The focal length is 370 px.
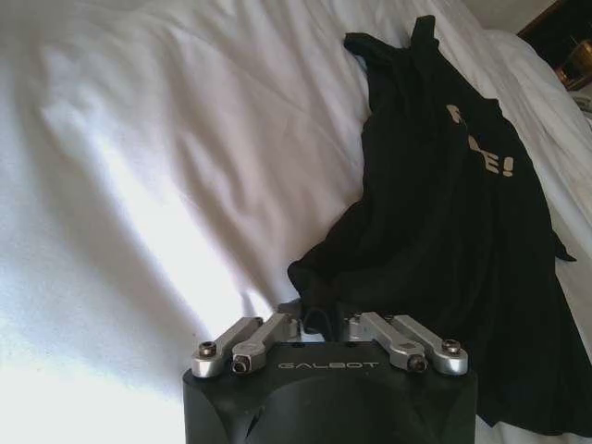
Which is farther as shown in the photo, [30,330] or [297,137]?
[297,137]

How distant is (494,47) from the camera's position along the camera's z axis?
1.316 meters

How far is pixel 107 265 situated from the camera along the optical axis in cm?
18.2

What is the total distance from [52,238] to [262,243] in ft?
0.366

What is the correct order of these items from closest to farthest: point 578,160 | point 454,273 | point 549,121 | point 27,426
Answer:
point 27,426 → point 454,273 → point 578,160 → point 549,121

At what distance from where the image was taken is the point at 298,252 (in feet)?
0.809

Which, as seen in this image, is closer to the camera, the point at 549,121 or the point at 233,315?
the point at 233,315

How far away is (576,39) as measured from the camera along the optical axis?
291.7 centimetres

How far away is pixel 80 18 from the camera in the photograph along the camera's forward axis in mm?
248

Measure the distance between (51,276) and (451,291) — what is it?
28.8cm

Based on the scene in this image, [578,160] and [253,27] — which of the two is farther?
[578,160]

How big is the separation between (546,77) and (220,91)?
145.6 cm

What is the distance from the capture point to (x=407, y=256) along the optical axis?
0.980ft

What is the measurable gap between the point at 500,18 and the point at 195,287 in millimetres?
3899

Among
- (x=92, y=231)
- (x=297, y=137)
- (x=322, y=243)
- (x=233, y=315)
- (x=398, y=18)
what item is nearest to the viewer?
(x=92, y=231)

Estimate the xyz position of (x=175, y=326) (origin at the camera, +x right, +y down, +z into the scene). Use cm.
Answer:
(-6.3, 5.2, 18.8)

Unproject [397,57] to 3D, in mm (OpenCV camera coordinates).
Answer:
(127, -213, 459)

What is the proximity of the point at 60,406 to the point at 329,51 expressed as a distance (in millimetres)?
380

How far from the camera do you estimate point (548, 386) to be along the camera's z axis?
332 mm

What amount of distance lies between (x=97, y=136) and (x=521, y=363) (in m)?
0.387

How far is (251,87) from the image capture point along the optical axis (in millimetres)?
288

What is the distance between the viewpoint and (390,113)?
39.2 centimetres

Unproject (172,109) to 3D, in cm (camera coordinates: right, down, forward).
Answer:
(-8.2, -7.7, 24.0)
